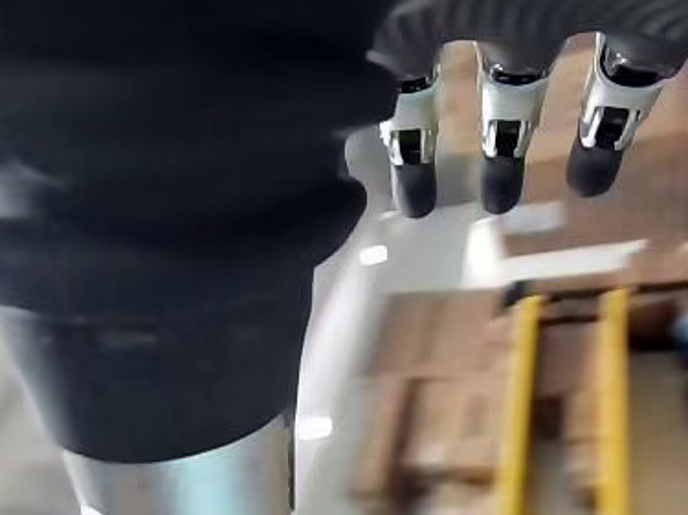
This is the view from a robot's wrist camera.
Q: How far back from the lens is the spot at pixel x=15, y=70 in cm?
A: 5 cm
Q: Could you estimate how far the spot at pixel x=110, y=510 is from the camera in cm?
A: 8 cm
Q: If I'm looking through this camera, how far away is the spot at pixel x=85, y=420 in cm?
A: 7 cm
